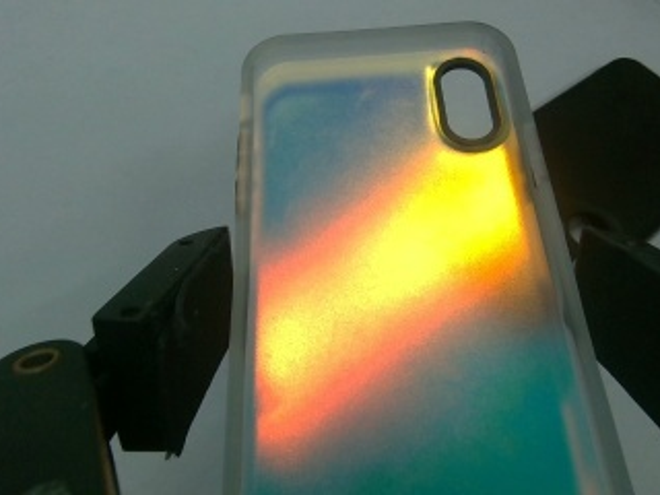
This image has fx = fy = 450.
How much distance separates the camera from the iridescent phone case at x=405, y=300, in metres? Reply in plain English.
The iridescent phone case at x=405, y=300 lies at roughly 0.086 m from the camera.
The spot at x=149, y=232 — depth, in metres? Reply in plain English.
The distance from the camera to the spot at x=149, y=232 is 0.185 m.
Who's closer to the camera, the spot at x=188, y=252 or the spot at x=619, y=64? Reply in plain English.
Comparing the spot at x=188, y=252 with the spot at x=619, y=64, the nearer to the camera is the spot at x=188, y=252.
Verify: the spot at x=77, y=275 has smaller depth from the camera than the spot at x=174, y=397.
no
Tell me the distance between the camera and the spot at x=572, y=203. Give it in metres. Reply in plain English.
The estimated depth of the spot at x=572, y=203 from the camera is 0.184 m.
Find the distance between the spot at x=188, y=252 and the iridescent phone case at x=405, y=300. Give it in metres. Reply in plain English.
The real-world distance between the spot at x=188, y=252 and the iridescent phone case at x=405, y=300 is approximately 0.041 m.
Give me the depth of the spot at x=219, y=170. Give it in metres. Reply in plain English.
The scene depth at the spot at x=219, y=170 is 0.200 m.
